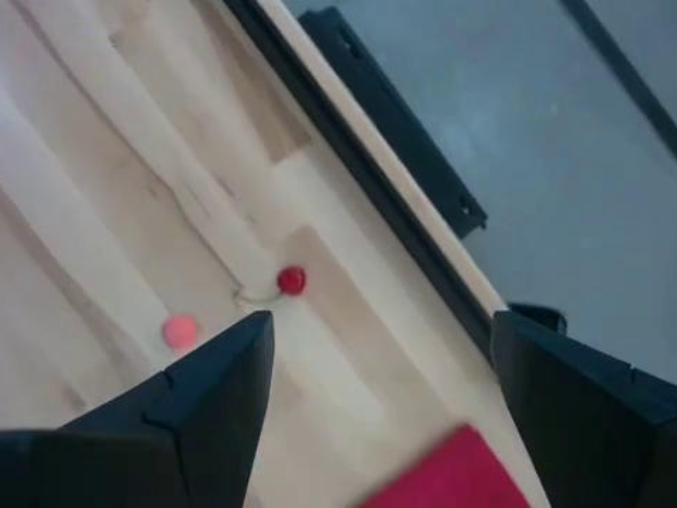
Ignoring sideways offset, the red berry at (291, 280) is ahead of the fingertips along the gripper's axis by 24.0 centimetres.
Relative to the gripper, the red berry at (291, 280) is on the left.
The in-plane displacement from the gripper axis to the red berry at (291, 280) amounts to 6.0 centimetres left and 9.5 centimetres down.
